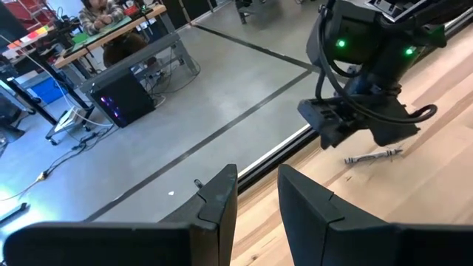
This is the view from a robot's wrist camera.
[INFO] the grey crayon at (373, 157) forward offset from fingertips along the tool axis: 277 millimetres
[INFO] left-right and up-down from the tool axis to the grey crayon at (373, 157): 222 millimetres right and 120 millimetres down
